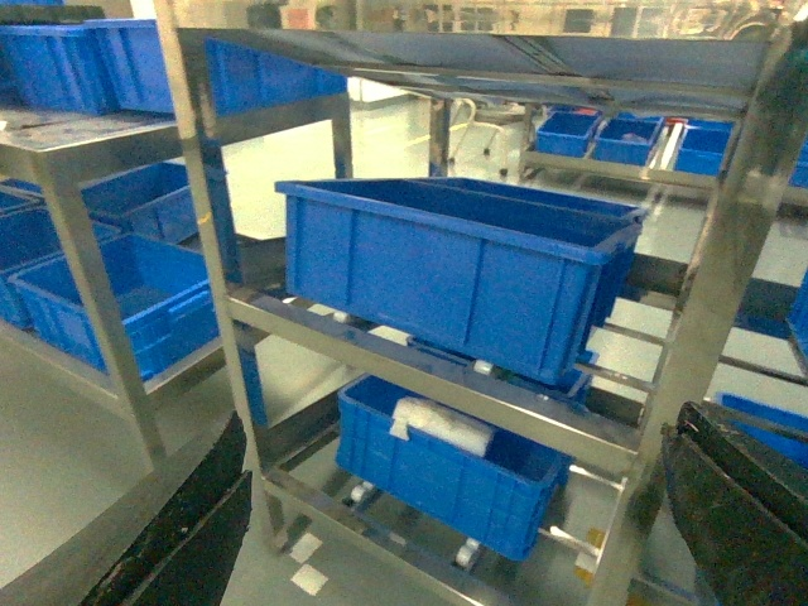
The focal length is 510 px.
- The grey metal shelf rail at pixel (736,230) sideways from the fingers: how far in centimetres?
- The lateral move that lines the hand up with the grey metal shelf rail at pixel (736,230) is 23.7 cm to the right.
- Would a 39 cm advance of the TCP along its approach vector fall short of the grey metal shelf rail at pixel (736,230)? Answer yes or no.
- no
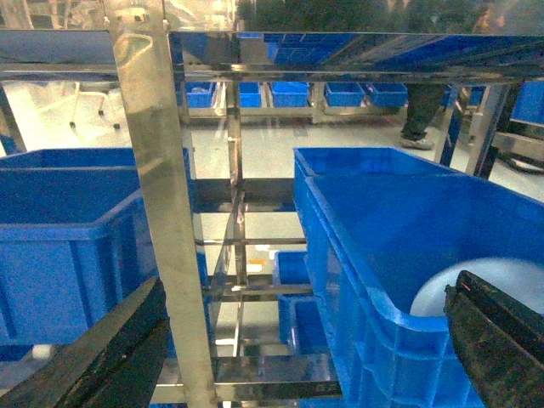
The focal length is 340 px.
- The grey metal shelf rail at pixel (150,44) sideways from the fingers: how far in centimetres?
- The lateral move that lines the hand up with the grey metal shelf rail at pixel (150,44) is 9.1 cm to the left.
- Would a 36 cm advance of the TCP along its approach vector fall short of the grey metal shelf rail at pixel (150,44)? Answer yes or no.
- no
